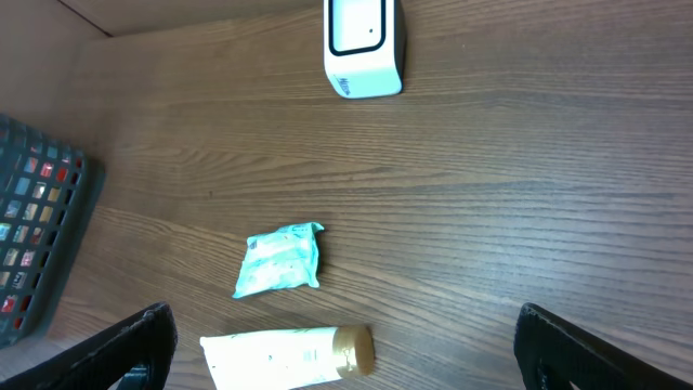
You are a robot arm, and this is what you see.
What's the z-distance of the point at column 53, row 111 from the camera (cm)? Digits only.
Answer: 83.6
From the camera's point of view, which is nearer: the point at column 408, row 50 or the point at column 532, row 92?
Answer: point at column 532, row 92
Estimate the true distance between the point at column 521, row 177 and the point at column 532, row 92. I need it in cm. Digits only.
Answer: 9.6
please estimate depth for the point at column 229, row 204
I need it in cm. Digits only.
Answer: 51.5
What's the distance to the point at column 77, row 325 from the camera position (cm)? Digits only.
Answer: 58.3
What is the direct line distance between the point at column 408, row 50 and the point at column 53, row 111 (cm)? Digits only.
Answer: 87.0
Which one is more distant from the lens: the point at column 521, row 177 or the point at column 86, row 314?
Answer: point at column 86, row 314
